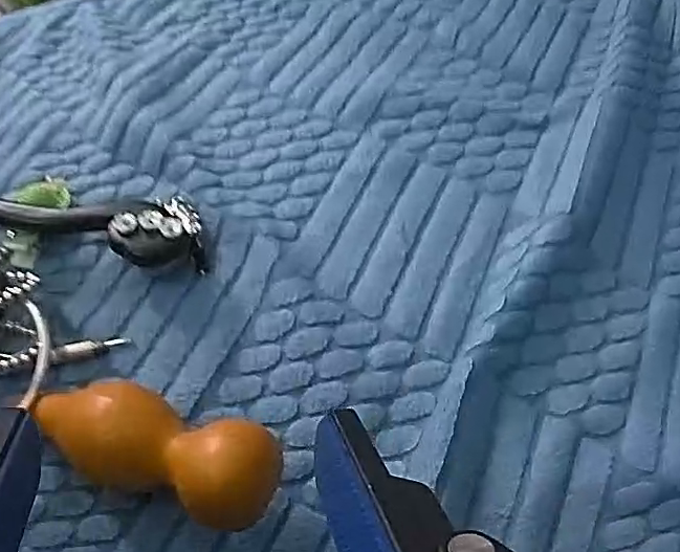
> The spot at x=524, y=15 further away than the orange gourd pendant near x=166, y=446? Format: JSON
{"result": true}
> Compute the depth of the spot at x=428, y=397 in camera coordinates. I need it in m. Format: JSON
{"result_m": 0.178}
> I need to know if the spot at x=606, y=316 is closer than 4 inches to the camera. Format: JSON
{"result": false}
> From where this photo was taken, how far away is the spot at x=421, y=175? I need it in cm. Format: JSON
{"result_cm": 22.1}
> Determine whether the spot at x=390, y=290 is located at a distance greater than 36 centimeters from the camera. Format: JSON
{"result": false}
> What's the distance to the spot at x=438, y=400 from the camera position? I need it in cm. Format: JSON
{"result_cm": 17.7}
